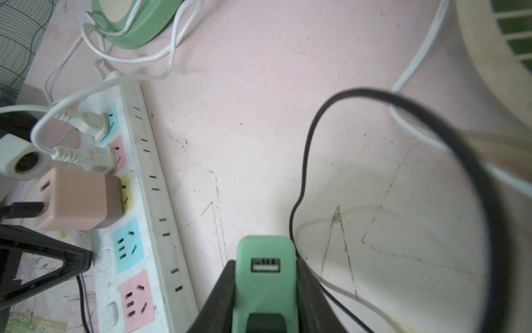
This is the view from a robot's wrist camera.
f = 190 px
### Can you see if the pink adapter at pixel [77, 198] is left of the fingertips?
yes

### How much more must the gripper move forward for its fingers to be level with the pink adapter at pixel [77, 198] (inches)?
2.0 inches

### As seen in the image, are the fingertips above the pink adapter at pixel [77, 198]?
no

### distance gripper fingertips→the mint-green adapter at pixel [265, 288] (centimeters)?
1.8 centimeters

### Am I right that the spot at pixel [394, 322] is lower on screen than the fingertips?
yes

